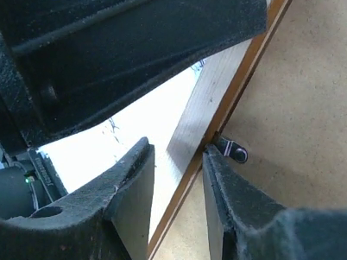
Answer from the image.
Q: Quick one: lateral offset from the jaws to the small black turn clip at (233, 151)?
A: 2.4 centimeters to the right
